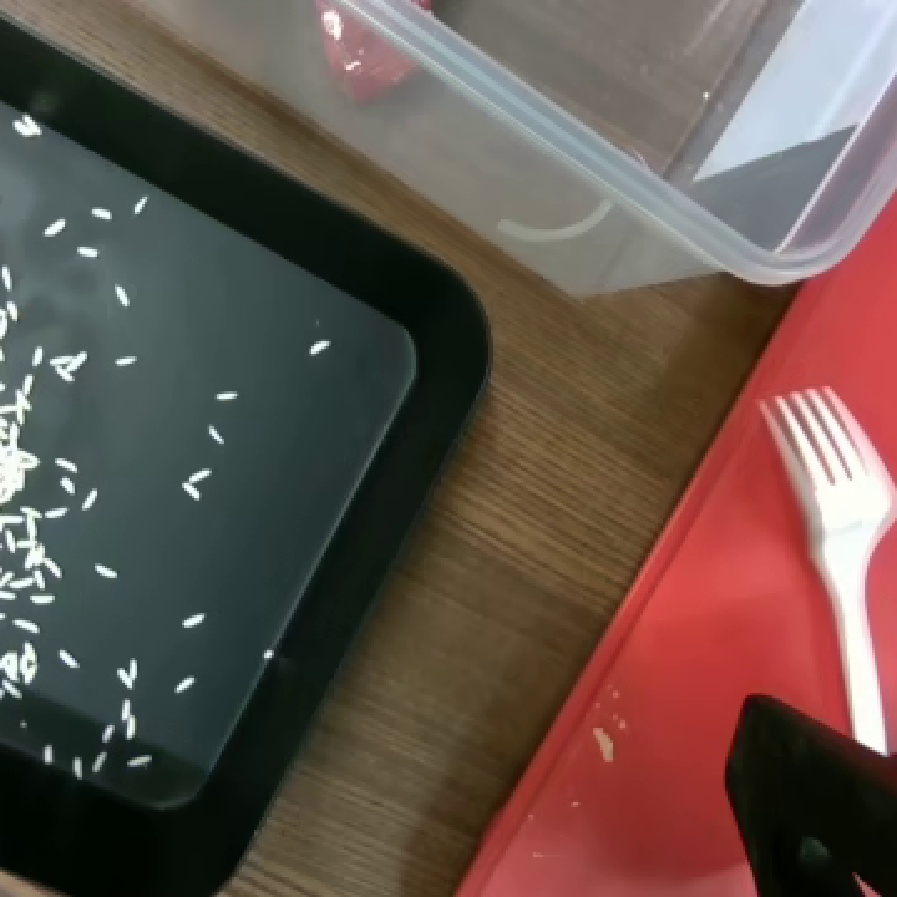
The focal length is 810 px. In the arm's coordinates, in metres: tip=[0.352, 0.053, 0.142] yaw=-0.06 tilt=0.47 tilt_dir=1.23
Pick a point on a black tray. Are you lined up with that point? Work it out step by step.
Black tray: at (125, 833)
Spot straight below the gripper: (270, 559)
Error right in the picture ≈ -0.040 m
Error up in the picture ≈ -0.077 m
Picture right, in the arm's axes = (cos(yaw), sin(yaw)) = (cos(-0.06), sin(-0.06)) = (0.998, -0.060)
Picture up, in the arm's axes = (-sin(yaw), cos(yaw)) = (0.060, 0.998)
Move = error right * picture right + error up * picture up = -0.040 * (0.998, -0.060) + (-0.077) * (0.060, 0.998) = (-0.045, -0.074) m
New position = tip + move = (0.352, 0.053) + (-0.045, -0.074) = (0.307, -0.021) m
Length of the move = sqrt((-0.045)^2 + (-0.074)^2) = 0.087 m
Lined up (within 0.02 m)? 0.087 >= 0.02, so no
